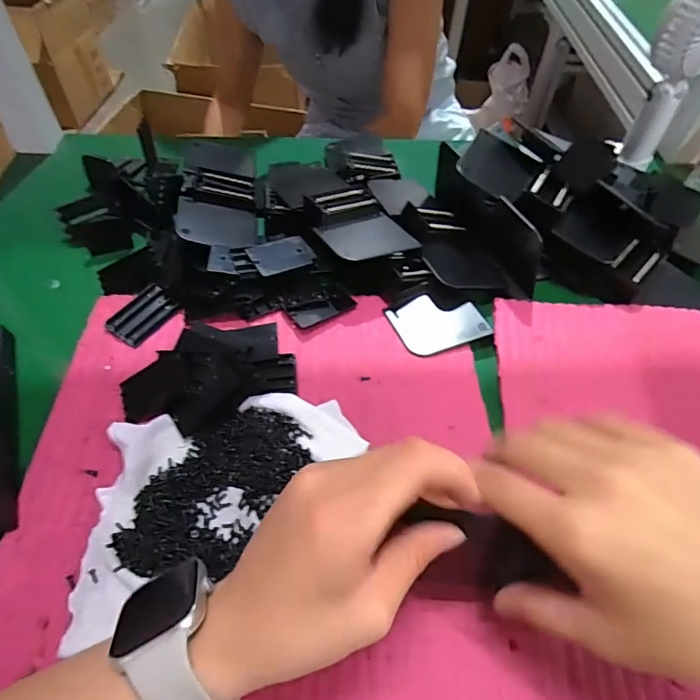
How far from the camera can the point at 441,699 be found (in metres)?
0.259

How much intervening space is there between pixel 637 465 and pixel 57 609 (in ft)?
1.010

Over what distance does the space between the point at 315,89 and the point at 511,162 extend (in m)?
0.491

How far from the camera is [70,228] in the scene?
45.9cm

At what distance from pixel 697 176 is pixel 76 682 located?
733 millimetres

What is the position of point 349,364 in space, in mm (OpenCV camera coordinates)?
(0, 11, 387)

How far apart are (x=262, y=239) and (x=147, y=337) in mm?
143

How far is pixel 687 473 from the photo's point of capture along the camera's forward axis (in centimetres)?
20.0

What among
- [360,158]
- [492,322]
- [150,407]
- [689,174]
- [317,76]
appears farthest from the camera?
[317,76]

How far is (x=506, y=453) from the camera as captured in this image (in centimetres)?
23.8

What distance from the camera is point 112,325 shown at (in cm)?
38.8

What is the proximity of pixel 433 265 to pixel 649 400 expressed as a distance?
197mm

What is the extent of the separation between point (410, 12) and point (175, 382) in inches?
24.18

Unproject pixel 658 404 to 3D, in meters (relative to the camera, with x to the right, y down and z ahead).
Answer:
(0.236, 0.042, 0.377)

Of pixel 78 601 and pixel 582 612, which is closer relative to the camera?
pixel 582 612

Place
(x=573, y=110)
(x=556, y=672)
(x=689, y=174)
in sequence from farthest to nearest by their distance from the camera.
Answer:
1. (x=573, y=110)
2. (x=689, y=174)
3. (x=556, y=672)

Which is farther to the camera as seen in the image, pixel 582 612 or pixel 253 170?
pixel 253 170

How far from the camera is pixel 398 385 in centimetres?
37.6

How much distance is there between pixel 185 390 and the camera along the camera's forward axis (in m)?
0.351

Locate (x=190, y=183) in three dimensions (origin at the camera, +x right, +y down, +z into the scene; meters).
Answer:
(-0.154, -0.161, 0.475)

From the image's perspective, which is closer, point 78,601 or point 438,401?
point 78,601

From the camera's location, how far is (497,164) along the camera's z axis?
0.429 m

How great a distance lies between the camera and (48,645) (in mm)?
269
